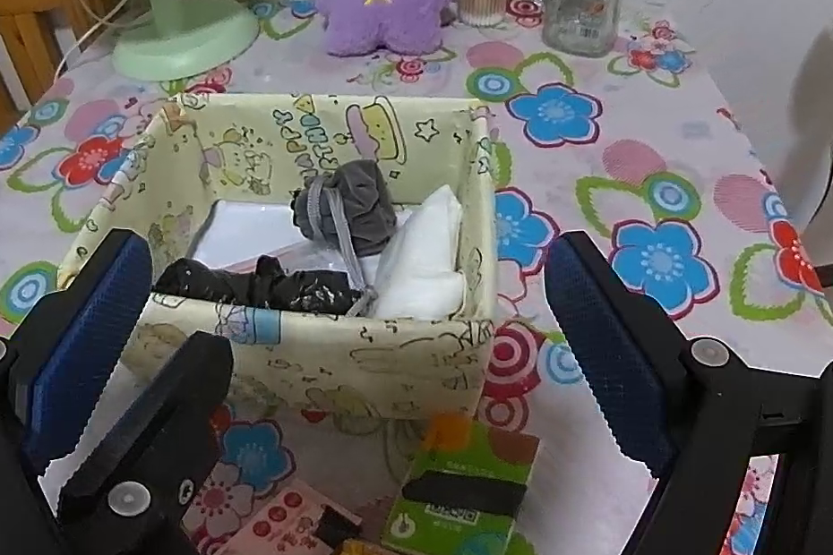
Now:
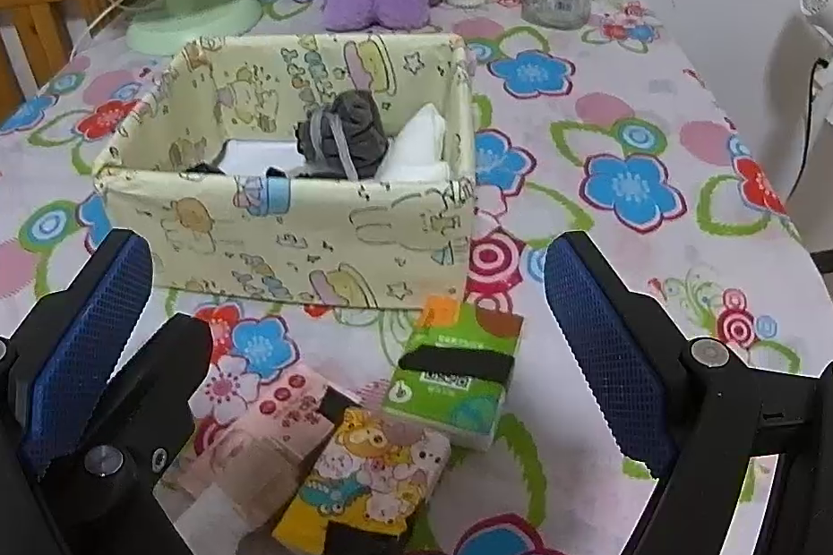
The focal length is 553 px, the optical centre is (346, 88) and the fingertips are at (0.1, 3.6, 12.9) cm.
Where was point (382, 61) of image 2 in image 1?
[391, 127]
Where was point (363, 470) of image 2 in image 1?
out of view
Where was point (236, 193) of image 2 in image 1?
[218, 324]
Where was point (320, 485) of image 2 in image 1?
out of view
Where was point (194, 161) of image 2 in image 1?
[177, 243]
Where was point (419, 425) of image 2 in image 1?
out of view
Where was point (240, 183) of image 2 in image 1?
[222, 314]
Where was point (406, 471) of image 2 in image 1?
out of view
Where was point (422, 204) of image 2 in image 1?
[434, 346]
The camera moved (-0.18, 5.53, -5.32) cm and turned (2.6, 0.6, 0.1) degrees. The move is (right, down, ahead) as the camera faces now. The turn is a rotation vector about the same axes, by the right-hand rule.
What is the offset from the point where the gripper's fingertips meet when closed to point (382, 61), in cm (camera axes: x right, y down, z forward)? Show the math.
Same point in image 1: (391, 127)
Lens distortion: small
Corrected for the turn = (391, 127) rotated by (-2.6, -0.6, -0.1) degrees = (385, 152)
Disparity in y = 152 - 61 = 91 px
Pixels from centre = 152 - 88 = 64 px
Depth = (focal length · move down - pixels from centre · move ahead) / disparity = (553 · 5.53 - 64 · (-5.32)) / 91 = (3058.09 - (-340.48)) / 91 = 3398.57 / 91 = 37.3 cm
Right of the camera = (x - centre x) · depth / focal length = (382 - 346) · 37.3 / 553 = 2.4 cm
Down from the camera = (y - centre y) · depth / focal length = (61 - 88) · 37.3 / 553 = -1.8 cm
From the fingertips = (right, down, depth) - fingertips = (2.4, -1.8, 37.3) - (0.1, 3.6, 12.9) = (2.3, -5.4, 24.4) cm
Between the fingers? no
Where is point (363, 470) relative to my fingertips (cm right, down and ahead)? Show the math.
Same point in image 1: out of view, so can't triangulate
Depth by eye ≈ 19.1 cm
Right of the camera ≈ 0.7 cm
Down from the camera ≈ 16.0 cm
From the fingertips = (right, down, depth) - fingertips = (0.7, 16.0, 19.1) - (0.1, 3.6, 12.9) = (0.6, 12.4, 6.2) cm
Between the fingers? no
